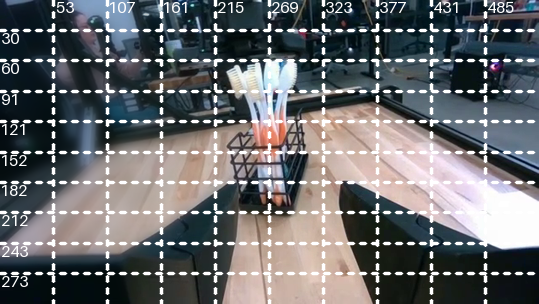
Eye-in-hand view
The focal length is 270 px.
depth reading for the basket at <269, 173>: 35 cm
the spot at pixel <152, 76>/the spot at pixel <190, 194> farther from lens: the spot at pixel <152, 76>
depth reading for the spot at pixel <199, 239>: 6 cm
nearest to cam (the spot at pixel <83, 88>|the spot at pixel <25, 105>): the spot at pixel <83, 88>
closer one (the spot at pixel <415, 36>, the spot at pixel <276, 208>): the spot at pixel <276, 208>
